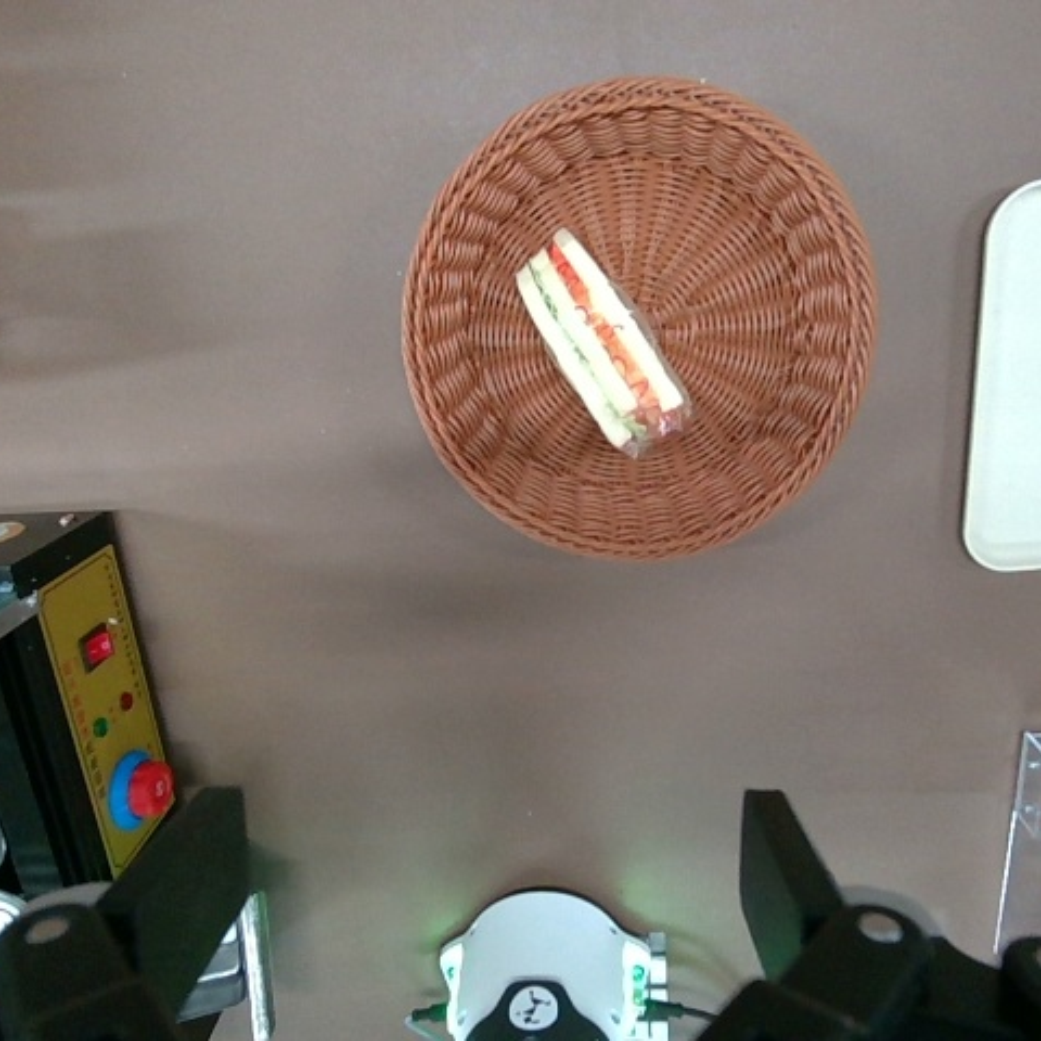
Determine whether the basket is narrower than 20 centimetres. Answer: No.
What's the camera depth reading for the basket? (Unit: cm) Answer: 53.0
